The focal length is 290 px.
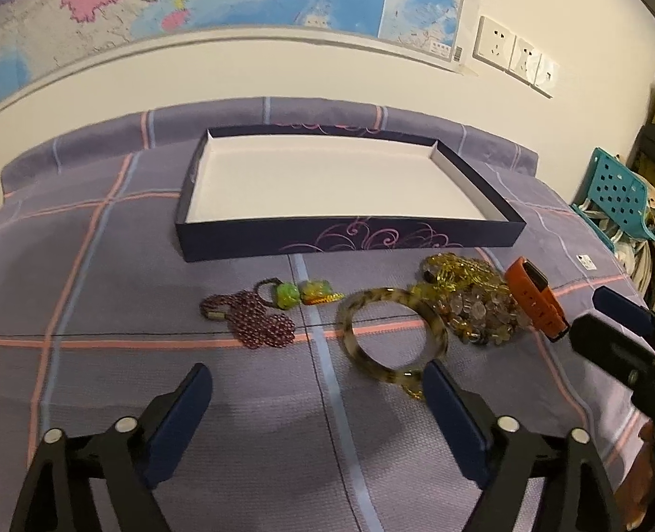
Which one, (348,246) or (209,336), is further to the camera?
(348,246)

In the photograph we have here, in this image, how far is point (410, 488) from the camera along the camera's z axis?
9.9cm

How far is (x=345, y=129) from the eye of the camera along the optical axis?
0.323 meters

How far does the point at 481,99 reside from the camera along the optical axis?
1.366 ft

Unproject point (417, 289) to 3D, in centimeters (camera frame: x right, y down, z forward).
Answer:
(6.0, 1.5, 18.5)

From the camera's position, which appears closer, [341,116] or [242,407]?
[242,407]

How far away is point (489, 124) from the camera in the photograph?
455 millimetres

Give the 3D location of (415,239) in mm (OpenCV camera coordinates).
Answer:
(67, -21, 214)

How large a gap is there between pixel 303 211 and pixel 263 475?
0.625 feet

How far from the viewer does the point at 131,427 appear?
0.188ft

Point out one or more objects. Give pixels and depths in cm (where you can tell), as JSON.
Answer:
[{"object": "purple bead bracelet", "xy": [252, 318]}, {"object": "dark box tray", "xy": [347, 243], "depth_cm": 20.2}, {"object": "tortoiseshell bangle", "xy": [392, 333]}]

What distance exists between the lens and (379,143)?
13.39 inches

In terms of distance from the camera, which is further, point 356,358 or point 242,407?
point 356,358

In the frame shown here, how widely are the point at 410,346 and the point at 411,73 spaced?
0.423 m

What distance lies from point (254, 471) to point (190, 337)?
3.09 inches

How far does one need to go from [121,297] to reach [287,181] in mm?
177

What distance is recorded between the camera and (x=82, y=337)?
0.122 meters

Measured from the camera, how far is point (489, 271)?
0.191m
